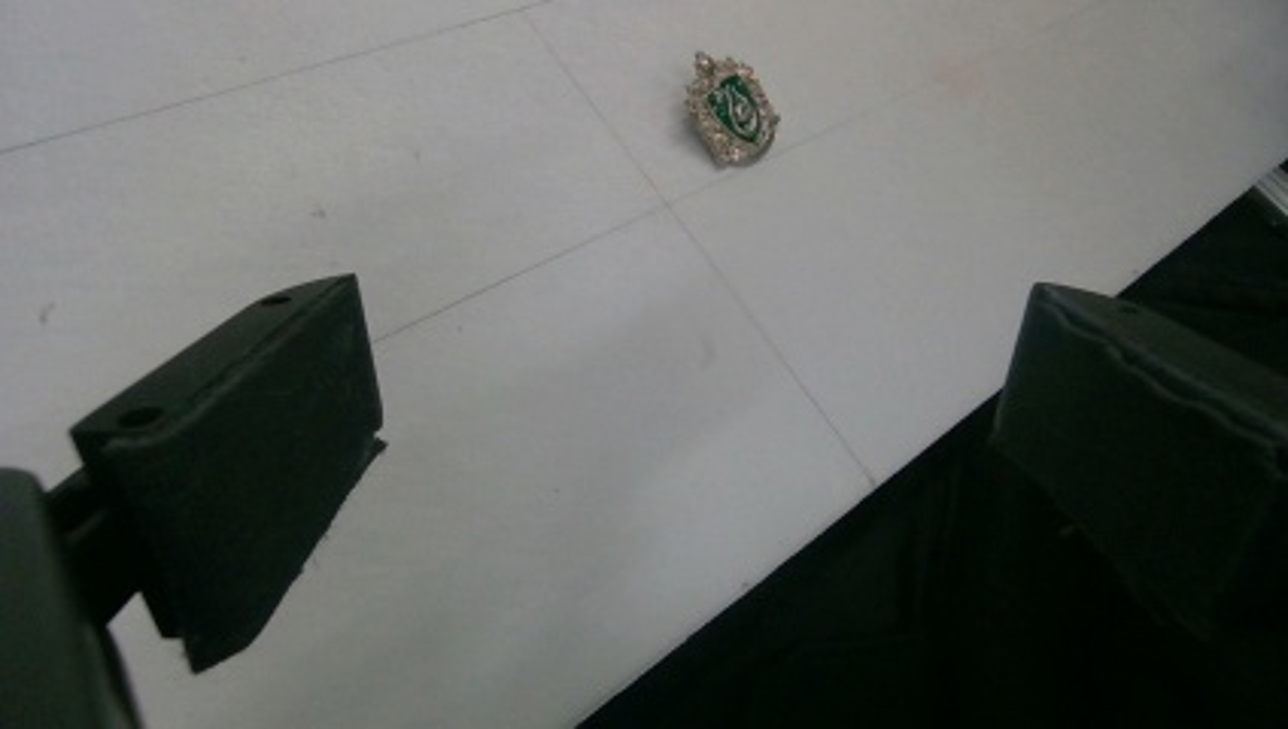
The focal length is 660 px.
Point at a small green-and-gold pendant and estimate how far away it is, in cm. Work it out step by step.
Location: (730, 110)
Edge pixels: (699, 53), (756, 157)
Size in the image = sqrt((756 - 699)^2 + (157 - 53)^2) = 119 px
True size: about 3.9 cm
Depth = focal length * true size / size in the image = 660 * 3.9 / 119 = 21.6 cm
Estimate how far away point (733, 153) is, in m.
0.222
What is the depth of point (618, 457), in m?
0.177
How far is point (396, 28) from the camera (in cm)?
21.7
